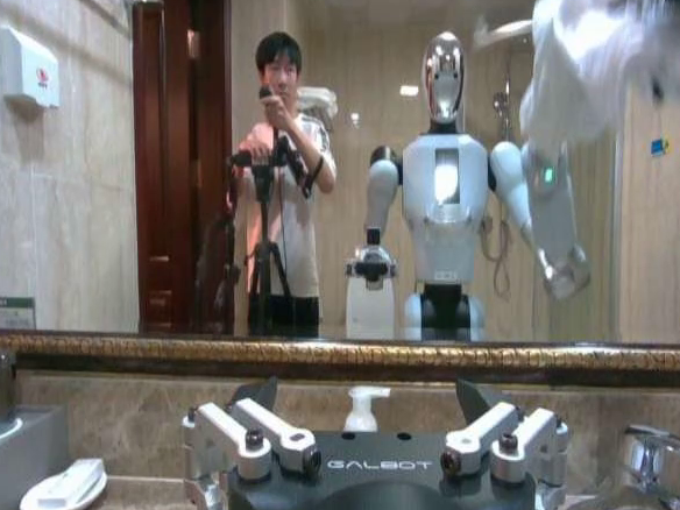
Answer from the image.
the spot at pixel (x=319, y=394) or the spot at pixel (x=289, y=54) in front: the spot at pixel (x=319, y=394)
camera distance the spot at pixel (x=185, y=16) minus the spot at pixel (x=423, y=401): 123.4 cm
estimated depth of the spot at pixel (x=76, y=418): 58.8 cm
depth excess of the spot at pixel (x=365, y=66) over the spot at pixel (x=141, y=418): 188.3 cm
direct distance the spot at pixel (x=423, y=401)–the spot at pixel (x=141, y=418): 43.4 cm
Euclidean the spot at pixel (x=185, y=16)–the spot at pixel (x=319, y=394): 173.0 cm
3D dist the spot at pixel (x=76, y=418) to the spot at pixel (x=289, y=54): 126.8 cm
